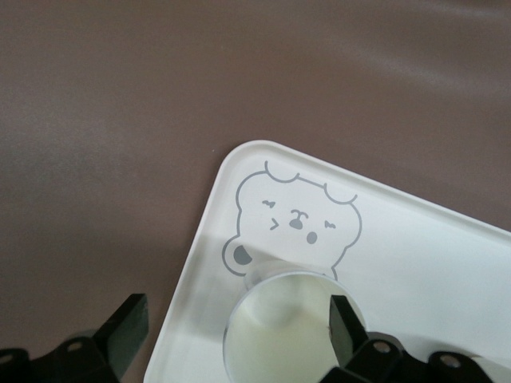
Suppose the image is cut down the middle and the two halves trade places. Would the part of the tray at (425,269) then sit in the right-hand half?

no

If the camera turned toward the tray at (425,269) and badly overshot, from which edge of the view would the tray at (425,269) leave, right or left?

left

